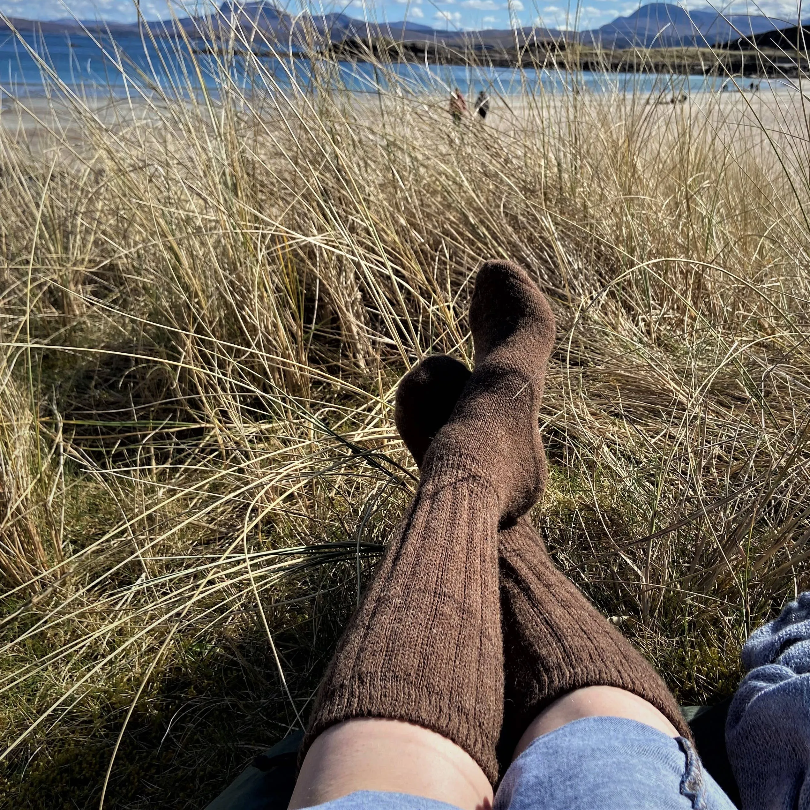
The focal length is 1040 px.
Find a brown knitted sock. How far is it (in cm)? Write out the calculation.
Position in the image: (454, 543)
Opposite edges: (406, 720), (528, 281)
Span in pixels = √((528 - 406)² + (720 - 281)²) = 456 px
Physical span ≈ 36.0 cm
Distance = focal length × physical span / span in pixels = 1040 × 36.0 / 456 = 82.1 cm
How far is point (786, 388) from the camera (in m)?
1.17
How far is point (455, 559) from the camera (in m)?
0.82
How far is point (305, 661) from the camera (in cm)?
95.3
